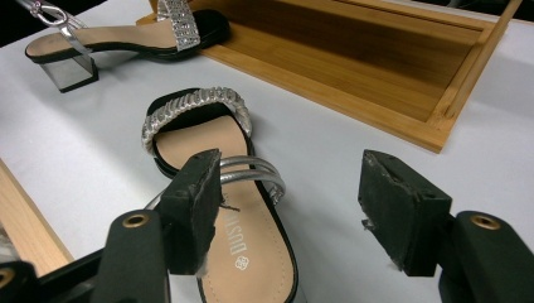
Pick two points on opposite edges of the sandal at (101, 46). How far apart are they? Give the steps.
True size ≈ 21.6 cm
Edges: (28, 46), (209, 46)
Apparent size = 209 − 28 = 181 px
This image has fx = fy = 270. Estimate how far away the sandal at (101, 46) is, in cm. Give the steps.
Depth = focal length × true size ÷ apparent size = 270 × 21.6 ÷ 181 = 32.2 cm
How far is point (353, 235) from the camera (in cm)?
19.8
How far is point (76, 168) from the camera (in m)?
0.266
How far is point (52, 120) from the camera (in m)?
0.317
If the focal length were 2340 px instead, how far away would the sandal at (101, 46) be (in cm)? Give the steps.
Depth = focal length × true size ÷ apparent size = 2340 × 21.6 ÷ 181 = 279.2 cm
